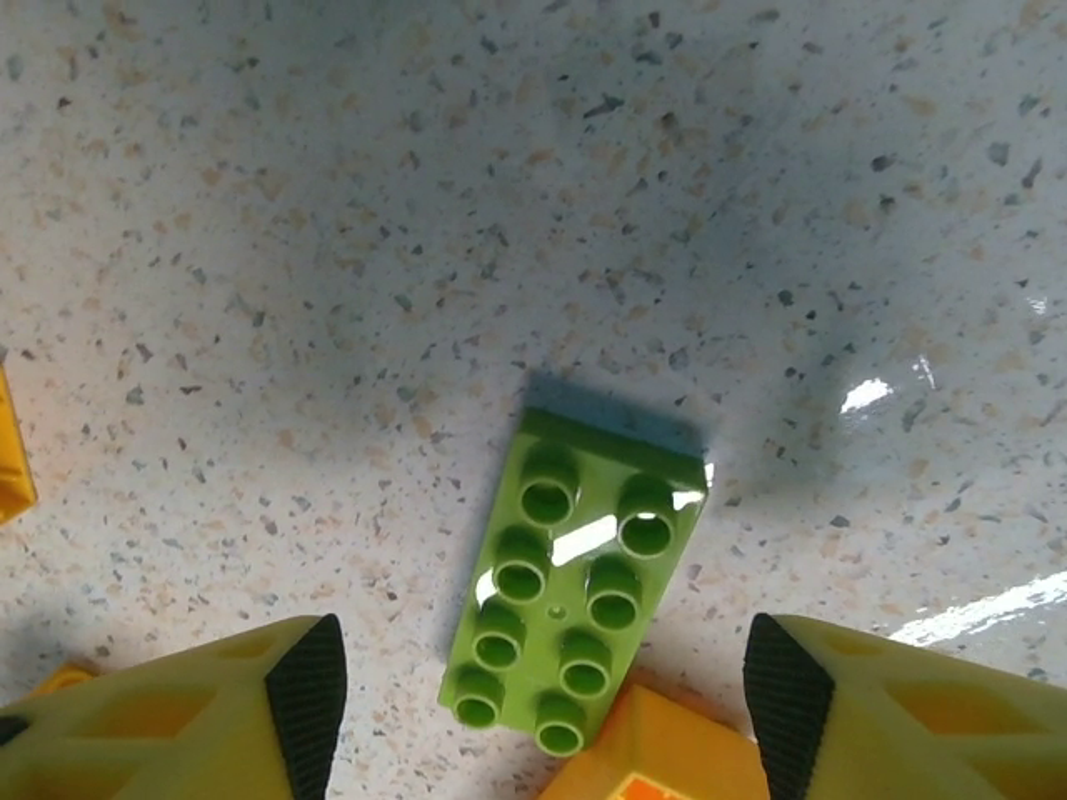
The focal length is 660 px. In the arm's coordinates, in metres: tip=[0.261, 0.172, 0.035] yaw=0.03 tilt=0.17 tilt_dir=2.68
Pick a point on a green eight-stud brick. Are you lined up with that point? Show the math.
Green eight-stud brick: at (576, 585)
Spot straight below the gripper: (561, 574)
Offset right in the picture ~ 0.002 m
Offset up in the picture ~ -0.002 m
Picture right, in the arm's axes = (cos(yaw), sin(yaw)) = (cos(0.03), sin(0.03)) = (1.000, 0.030)
Picture up, in the arm's axes = (-sin(yaw), cos(yaw)) = (-0.030, 1.000)
Move = offset right * picture right + offset up * picture up = 0.002 * (1.000, 0.030) + (-0.002) * (-0.030, 1.000) = (0.002, -0.002) m
Target = tip + move = (0.261, 0.172) + (0.002, -0.002) = (0.263, 0.170) m
Length of the move = sqrt(0.002**2 + (-0.002)**2) = 0.003 m
Lined up (within 0.02 m)? 0.003 < 0.02, so yes
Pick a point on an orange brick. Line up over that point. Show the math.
Orange brick: at (676, 762)
Spot straight below the gripper: (561, 574)
Offset right in the picture ~ 0.021 m
Offset up in the picture ~ -0.033 m
Picture right, in the arm's axes = (cos(yaw), sin(yaw)) = (cos(0.03), sin(0.03)) = (1.000, 0.030)
Picture up, in the arm's axes = (-sin(yaw), cos(yaw)) = (-0.030, 1.000)
Move = offset right * picture right + offset up * picture up = 0.021 * (1.000, 0.030) + (-0.033) * (-0.030, 1.000) = (0.022, -0.032) m
Target = tip + move = (0.261, 0.172) + (0.022, -0.032) = (0.283, 0.140) m
Length of the move = sqrt(0.022**2 + (-0.032)**2) = 0.039 m
Lined up before the move (within 0.02 m)? 0.039 >= 0.02, so no
